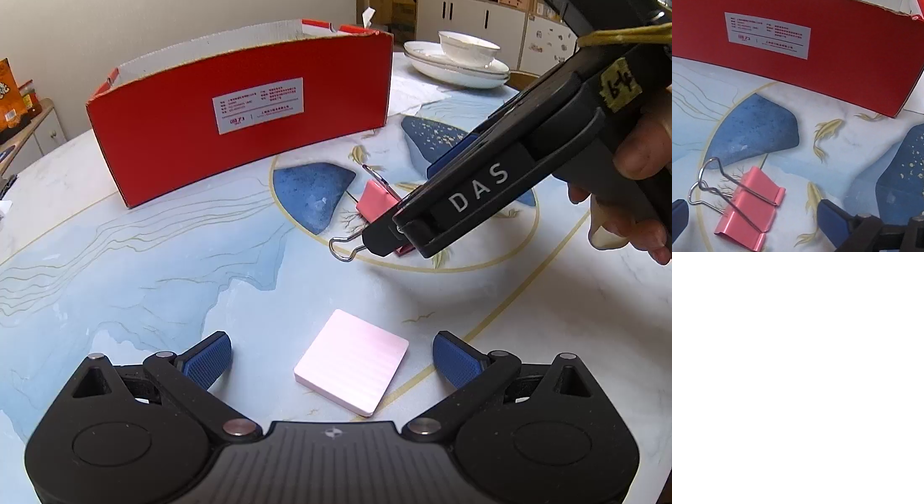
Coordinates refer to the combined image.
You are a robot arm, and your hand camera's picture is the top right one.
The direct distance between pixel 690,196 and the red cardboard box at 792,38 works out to 16 centimetres.
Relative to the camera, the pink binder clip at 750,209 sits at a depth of 15 centimetres.
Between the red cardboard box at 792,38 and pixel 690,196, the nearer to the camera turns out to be pixel 690,196.
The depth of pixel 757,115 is 23 centimetres.
